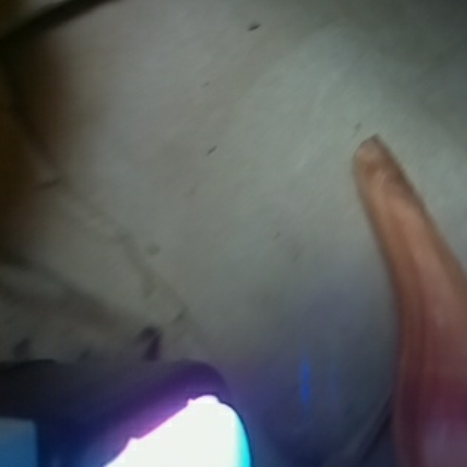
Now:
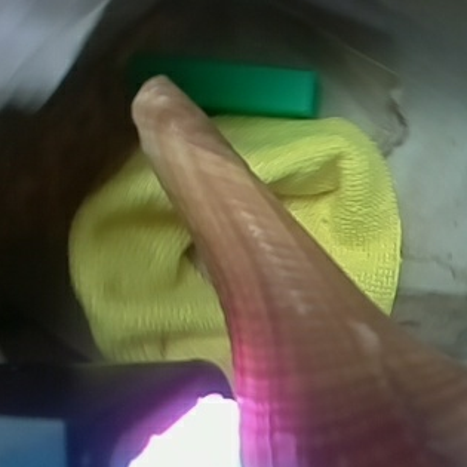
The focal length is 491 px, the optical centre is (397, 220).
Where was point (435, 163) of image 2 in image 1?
[195, 53]
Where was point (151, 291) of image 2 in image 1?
out of view
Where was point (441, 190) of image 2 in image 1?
[185, 110]
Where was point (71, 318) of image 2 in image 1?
out of view
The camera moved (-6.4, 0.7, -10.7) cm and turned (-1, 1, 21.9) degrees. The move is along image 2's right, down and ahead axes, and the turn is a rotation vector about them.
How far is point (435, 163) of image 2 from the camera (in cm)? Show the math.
Match in image 1: (195, 53)
Lens distortion: small
Corrected for the turn = (195, 53) rotated by (1, -1, -21.9) degrees = (134, 133)
Disparity in x = 134 − 435 = -301 px
Pixels from centre = 134 − 397 = -263 px
Depth = (focal length × move right − pixels from centre × move ahead) / disparity = (491 × (-6.4) − (-263) × (-10.7)) / (-301) = (-3142.4 − 2814.1) / (-301) = -5956.5 / (-301) = 19.8 cm
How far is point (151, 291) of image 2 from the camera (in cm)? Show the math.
Match in image 1: out of view, so can't triangulate
Depth by eye ≈ 15.1 cm
